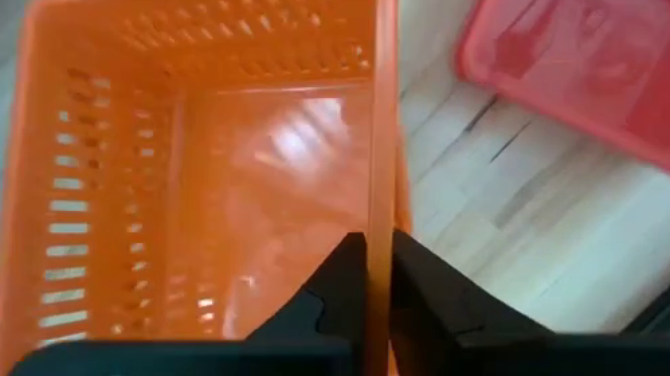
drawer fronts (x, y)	not visible
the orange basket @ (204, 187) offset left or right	2.5 inches to the left
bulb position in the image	bulb not found
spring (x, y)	not in frame
